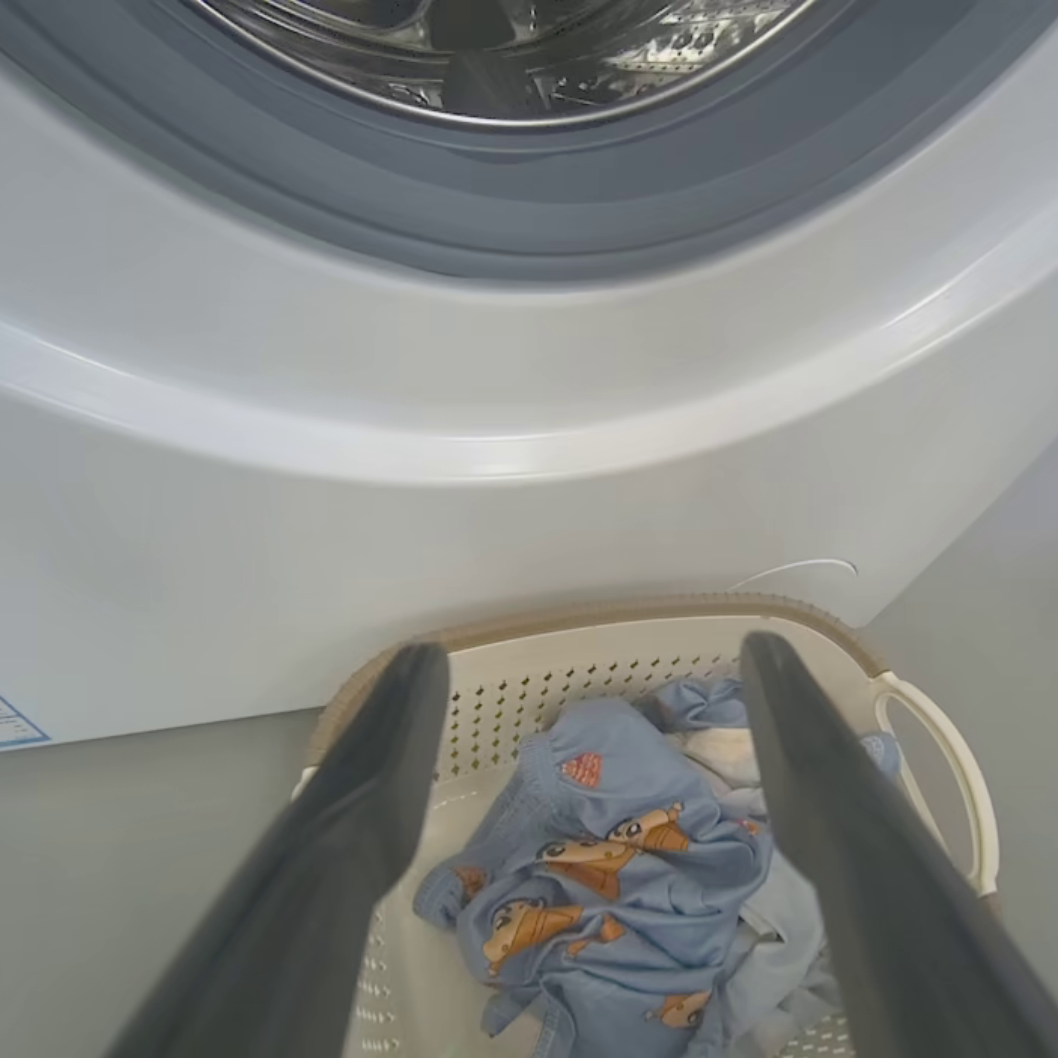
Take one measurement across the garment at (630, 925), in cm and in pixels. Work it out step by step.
Real size ~ 13.2 cm
Endpoints: (489, 813), (714, 992)
Size in the image = sqrt((714 - 489)**2 + (992 - 813)**2) = 288 px
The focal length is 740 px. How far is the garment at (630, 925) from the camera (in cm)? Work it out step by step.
Depth = focal length * real size / size in the image = 740 * 13.2 / 288 = 33.9 cm
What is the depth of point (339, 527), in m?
0.282
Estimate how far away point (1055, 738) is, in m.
0.537
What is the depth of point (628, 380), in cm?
28.8
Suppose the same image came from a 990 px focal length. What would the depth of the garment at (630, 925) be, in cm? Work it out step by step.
Depth = focal length * real size / size in the image = 990 * 13.2 / 288 = 45.4 cm
